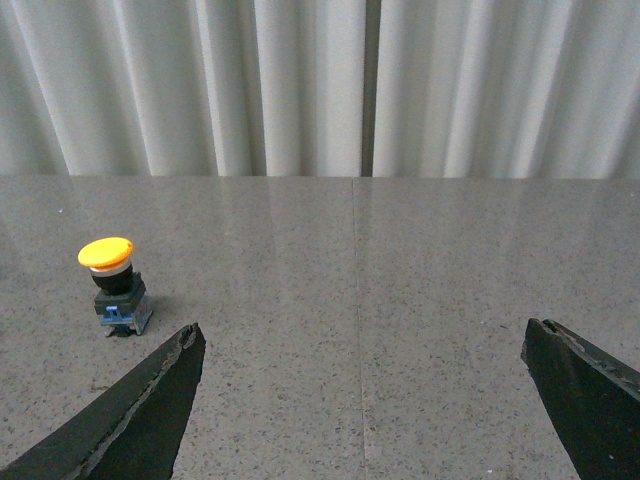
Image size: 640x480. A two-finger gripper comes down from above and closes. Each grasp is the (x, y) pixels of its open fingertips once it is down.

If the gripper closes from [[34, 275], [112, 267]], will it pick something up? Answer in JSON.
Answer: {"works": false, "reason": "finger_hits_object"}

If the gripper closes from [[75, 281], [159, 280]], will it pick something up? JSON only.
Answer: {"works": true}

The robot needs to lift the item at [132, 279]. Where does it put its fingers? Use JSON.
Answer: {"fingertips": [[74, 294], [154, 271]]}

